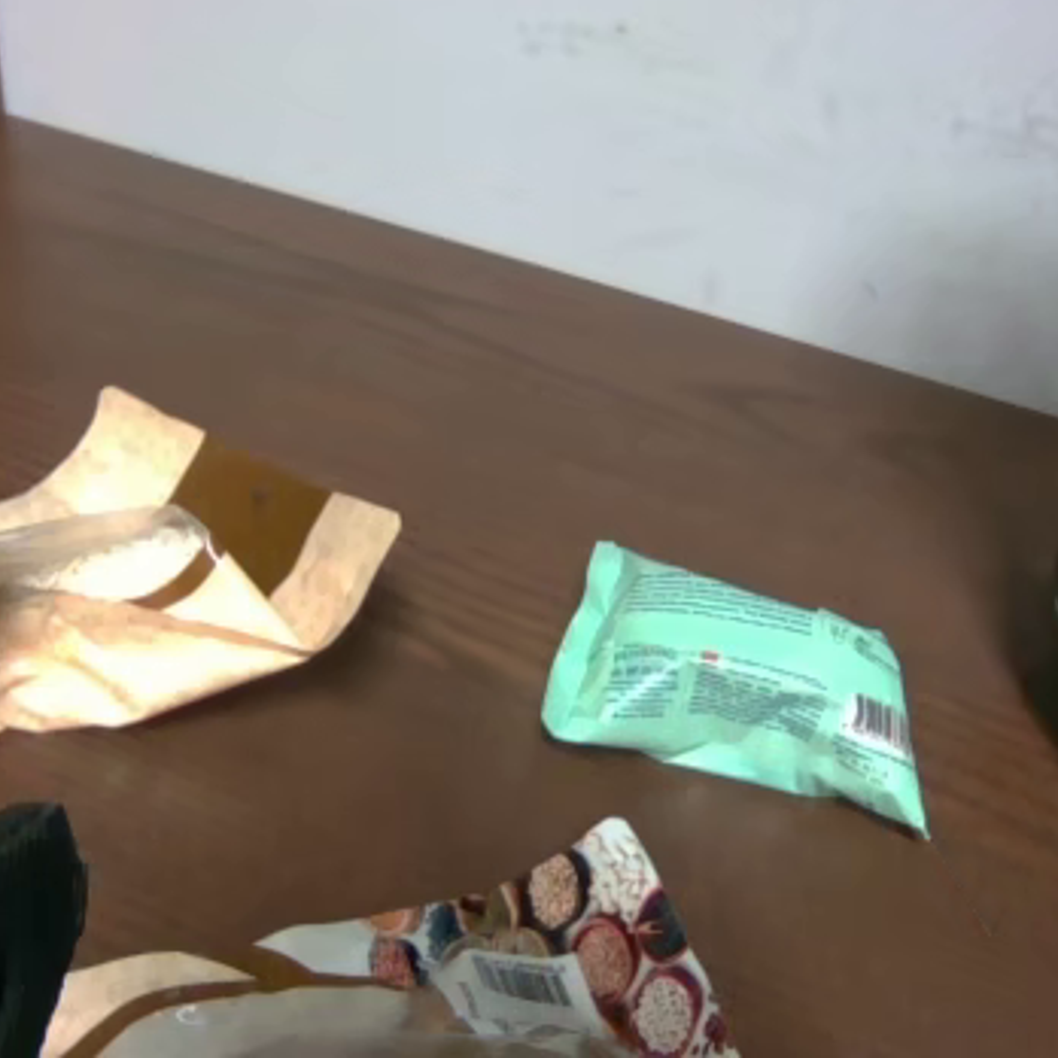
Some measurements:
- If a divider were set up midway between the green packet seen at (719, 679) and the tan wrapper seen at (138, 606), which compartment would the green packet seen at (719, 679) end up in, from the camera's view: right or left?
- right
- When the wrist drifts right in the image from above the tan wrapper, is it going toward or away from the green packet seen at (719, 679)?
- toward
